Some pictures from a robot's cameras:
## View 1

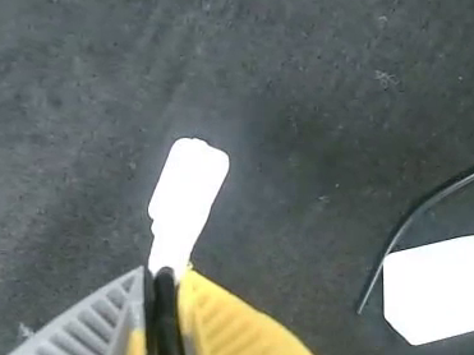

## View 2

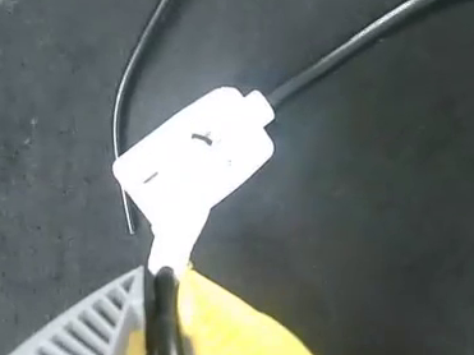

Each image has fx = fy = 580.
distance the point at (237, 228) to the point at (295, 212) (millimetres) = 23
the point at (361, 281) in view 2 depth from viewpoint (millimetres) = 232
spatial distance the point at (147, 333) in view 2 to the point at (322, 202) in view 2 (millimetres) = 114
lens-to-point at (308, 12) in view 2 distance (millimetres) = 205
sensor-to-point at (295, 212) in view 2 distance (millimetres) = 221
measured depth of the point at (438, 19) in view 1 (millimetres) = 197
